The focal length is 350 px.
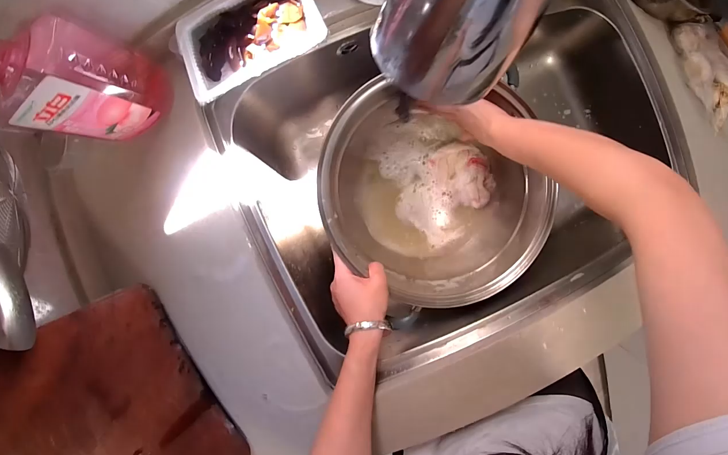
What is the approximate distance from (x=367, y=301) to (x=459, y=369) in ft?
0.447

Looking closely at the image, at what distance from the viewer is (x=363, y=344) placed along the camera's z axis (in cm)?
38.0

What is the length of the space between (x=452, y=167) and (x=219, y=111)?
14.25 inches

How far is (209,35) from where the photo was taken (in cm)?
32.4

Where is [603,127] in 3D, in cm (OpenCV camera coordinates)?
(42.7, -18.1, 50.9)

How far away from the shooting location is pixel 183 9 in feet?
0.990

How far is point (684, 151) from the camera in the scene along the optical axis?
1.132ft

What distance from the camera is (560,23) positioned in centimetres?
41.7

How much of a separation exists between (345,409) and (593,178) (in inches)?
12.72

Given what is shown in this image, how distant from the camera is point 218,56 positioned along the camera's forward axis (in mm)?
326

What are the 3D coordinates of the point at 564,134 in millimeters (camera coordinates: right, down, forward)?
(178, -83, 270)

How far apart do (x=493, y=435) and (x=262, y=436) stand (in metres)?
0.298

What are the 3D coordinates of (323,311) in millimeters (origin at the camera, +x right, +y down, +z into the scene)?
(-54, 111, 459)

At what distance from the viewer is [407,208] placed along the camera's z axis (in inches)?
22.13

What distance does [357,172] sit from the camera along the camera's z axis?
0.556 meters

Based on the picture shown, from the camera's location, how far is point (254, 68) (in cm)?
32.1
